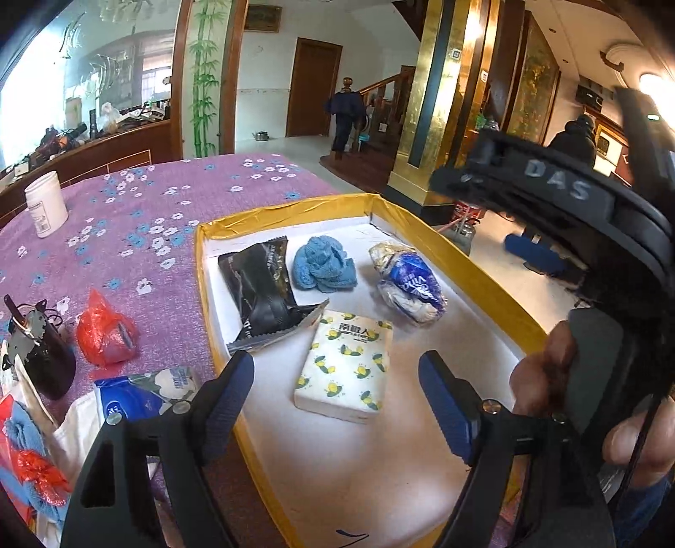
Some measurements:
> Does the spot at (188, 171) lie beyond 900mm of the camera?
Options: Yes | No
No
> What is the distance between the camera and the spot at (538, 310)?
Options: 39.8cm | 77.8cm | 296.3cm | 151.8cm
151.8cm
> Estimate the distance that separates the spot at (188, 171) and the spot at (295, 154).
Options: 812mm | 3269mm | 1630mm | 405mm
3269mm
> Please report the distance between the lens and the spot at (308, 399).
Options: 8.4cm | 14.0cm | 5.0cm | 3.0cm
14.0cm
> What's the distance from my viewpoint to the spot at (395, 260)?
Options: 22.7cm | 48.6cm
22.7cm
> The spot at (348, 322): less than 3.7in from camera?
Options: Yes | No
No
